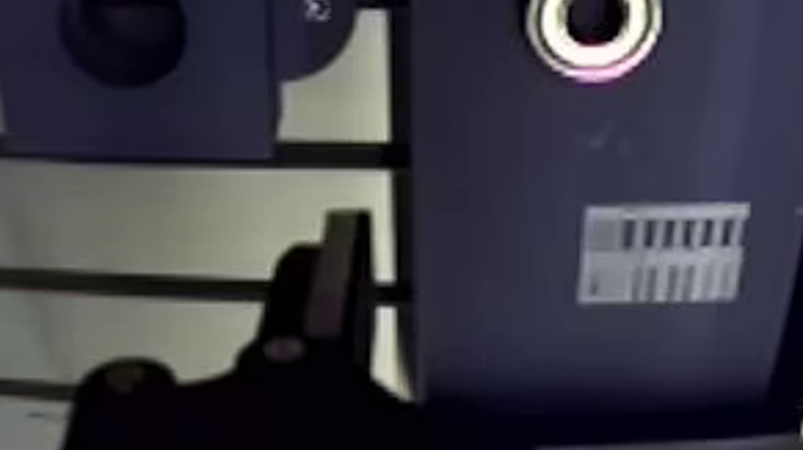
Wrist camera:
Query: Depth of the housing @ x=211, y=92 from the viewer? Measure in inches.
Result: 10.6 in
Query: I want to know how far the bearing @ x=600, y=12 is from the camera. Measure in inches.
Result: 10.9 in
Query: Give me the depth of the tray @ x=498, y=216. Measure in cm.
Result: 30.8 cm
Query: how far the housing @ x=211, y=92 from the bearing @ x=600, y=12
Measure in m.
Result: 0.103 m
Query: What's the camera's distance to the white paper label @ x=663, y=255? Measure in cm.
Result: 31.5 cm
